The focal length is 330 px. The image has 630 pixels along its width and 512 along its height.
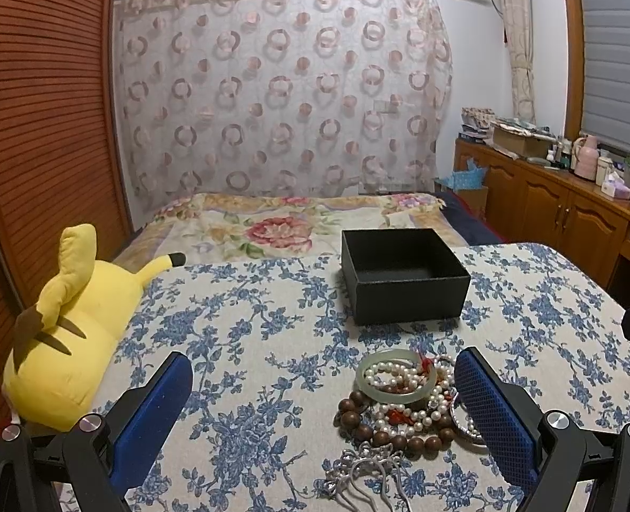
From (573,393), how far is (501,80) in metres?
2.605

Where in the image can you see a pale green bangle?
[396,376]

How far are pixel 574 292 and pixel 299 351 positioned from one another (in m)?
0.414

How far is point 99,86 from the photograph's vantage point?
0.913 metres

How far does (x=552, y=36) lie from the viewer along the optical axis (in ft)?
4.461

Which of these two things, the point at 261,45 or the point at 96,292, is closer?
the point at 96,292

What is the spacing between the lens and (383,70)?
192.5 centimetres

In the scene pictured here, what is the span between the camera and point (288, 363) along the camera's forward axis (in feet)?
0.995

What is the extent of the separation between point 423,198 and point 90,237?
57.70 inches

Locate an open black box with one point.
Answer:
(405,274)

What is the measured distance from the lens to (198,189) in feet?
7.057

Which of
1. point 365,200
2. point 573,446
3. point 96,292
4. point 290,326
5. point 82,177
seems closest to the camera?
point 573,446

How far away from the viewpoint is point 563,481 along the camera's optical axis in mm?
39

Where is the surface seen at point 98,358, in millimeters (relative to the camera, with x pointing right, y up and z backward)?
(-378, -175, -458)

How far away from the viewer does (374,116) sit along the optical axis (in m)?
2.075

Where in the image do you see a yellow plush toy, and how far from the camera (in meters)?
[69, 330], 0.451 meters

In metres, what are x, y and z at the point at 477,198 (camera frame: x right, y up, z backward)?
(1.036, 0.370, -1.883)

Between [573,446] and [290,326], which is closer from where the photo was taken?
[573,446]

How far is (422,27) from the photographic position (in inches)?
70.06

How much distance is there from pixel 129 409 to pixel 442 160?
254.1cm
